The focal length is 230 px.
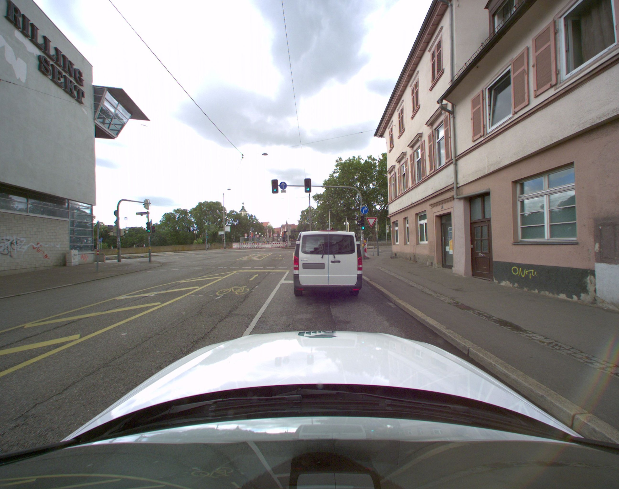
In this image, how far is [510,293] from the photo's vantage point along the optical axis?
20.2 ft

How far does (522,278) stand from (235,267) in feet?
41.5

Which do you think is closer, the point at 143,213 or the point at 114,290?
the point at 114,290

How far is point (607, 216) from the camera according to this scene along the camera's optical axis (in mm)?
4638

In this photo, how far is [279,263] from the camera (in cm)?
1518

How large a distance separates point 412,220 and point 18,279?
69.0ft

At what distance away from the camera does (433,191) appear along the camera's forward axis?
1146 cm

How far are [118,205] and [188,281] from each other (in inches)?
727

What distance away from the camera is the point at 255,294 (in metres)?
7.00

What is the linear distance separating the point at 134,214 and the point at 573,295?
23502 millimetres

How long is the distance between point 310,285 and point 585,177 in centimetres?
649

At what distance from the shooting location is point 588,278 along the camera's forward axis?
4950 millimetres

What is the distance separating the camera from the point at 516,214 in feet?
22.4

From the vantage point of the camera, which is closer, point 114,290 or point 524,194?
point 524,194

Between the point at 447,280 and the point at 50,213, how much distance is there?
23649 mm

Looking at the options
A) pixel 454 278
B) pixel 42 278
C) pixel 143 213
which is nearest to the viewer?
pixel 454 278

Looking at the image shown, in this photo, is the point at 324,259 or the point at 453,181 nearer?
the point at 324,259

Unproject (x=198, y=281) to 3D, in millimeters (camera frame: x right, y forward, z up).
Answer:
(-4596, 9203, -1487)

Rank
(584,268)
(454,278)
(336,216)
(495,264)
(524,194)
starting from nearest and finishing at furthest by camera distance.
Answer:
(584,268) < (524,194) < (495,264) < (454,278) < (336,216)

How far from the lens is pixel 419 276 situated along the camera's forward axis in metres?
9.25

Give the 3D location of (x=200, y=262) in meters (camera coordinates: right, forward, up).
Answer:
(-8.76, 17.94, -1.47)

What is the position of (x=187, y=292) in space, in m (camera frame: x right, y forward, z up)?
(-3.93, 7.17, -1.51)

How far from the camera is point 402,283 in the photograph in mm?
7938
